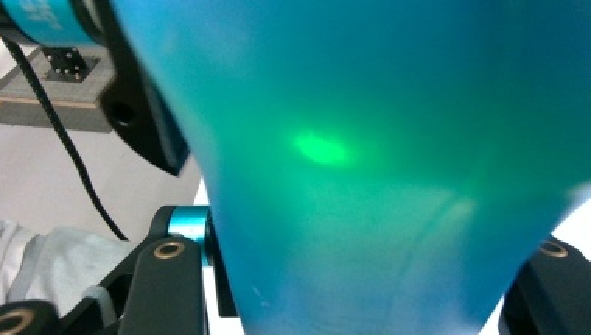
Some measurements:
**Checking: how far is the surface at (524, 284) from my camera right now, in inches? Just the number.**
2.7

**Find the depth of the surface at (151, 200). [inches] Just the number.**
38.2

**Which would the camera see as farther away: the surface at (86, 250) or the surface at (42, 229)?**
surface at (42, 229)

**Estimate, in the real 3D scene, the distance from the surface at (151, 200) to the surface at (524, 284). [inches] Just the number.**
40.0

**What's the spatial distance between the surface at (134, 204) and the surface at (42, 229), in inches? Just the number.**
9.0

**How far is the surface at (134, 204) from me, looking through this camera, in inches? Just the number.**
37.8

